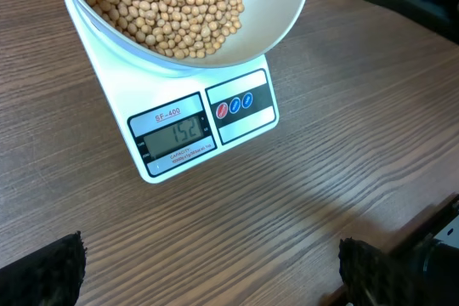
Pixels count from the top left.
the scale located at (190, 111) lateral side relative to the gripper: left
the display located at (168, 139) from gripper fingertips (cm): 15.7
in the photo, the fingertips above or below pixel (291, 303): above
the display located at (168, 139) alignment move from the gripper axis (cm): left 4.3 and down 2.2
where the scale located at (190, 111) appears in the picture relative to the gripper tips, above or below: above
